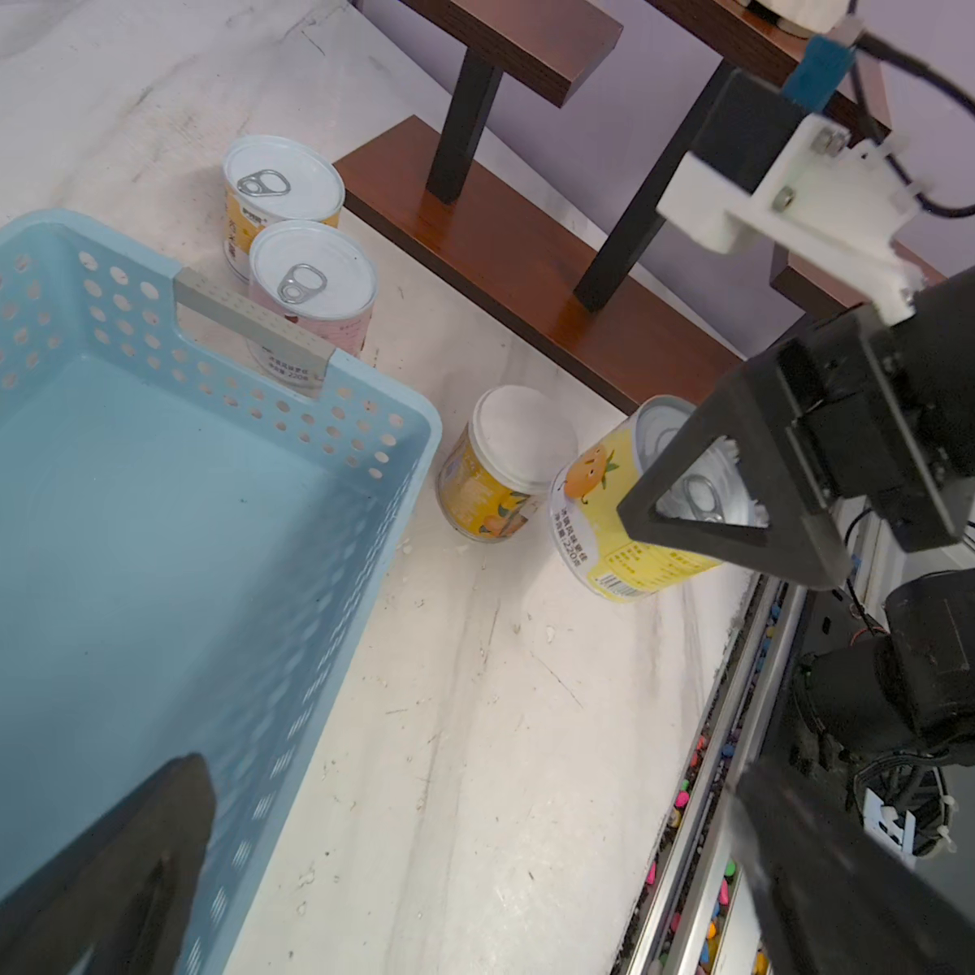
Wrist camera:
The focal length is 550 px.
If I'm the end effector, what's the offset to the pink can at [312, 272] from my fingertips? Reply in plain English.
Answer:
The move is 10.1 centimeters to the left, 4.3 centimeters up and 28.5 centimeters forward.
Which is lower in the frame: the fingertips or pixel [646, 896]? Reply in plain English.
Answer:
In the frame, pixel [646, 896] appears lower than the fingertips.
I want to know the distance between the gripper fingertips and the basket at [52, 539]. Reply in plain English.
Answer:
Around 26.7 centimeters, I'd say.
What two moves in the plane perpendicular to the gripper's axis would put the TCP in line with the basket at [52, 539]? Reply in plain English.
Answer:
To line the gripper up with the basket at [52, 539] in its own frame, it should move 20.6 centimeters to the left and 5.5 centimeters down.
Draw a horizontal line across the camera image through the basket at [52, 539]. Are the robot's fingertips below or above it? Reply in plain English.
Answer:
In the camera image, the robot's fingertips are below the basket at [52, 539].
